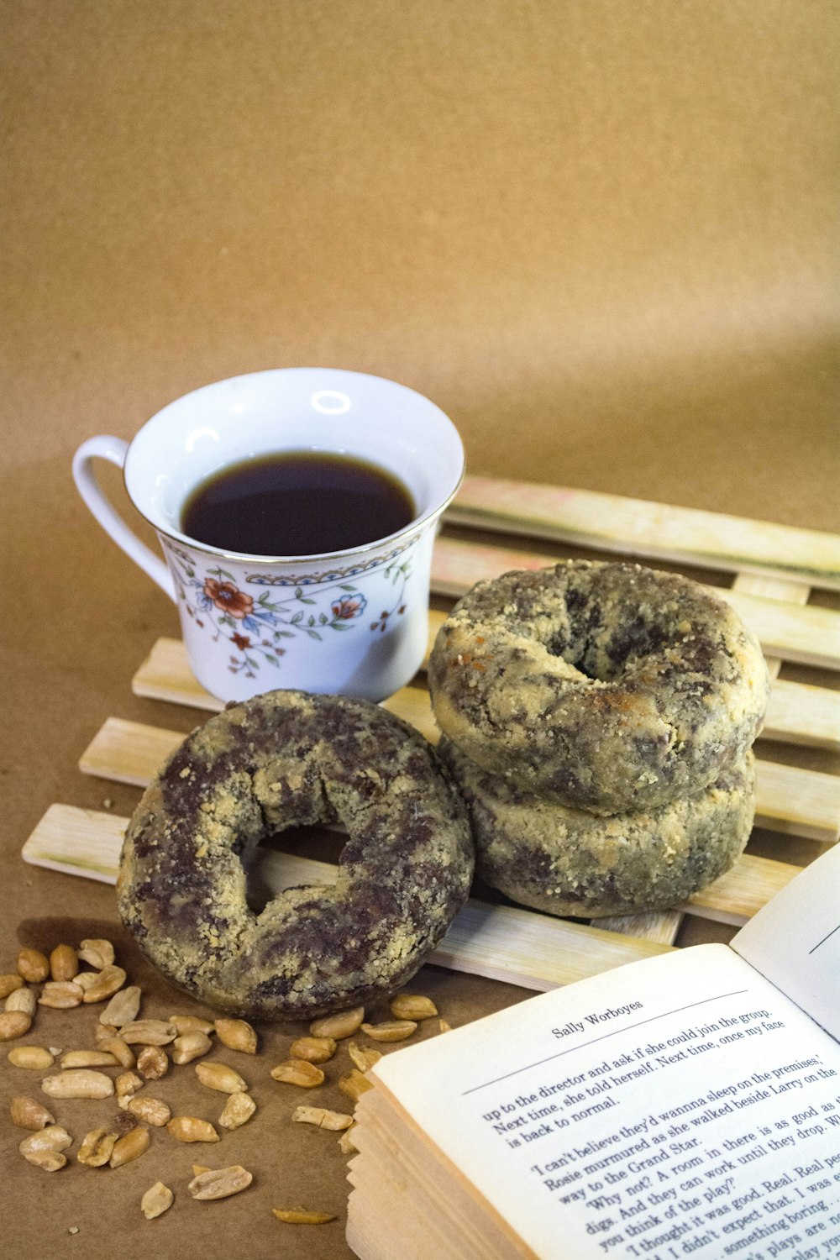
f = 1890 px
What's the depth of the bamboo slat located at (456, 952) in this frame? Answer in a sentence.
The bamboo slat located at (456, 952) has a depth from the camera of 44.5 centimetres.
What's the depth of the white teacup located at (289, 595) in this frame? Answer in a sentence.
The white teacup located at (289, 595) has a depth from the camera of 46.4 centimetres.
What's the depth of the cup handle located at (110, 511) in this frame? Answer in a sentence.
The cup handle located at (110, 511) has a depth from the camera of 50.8 centimetres.
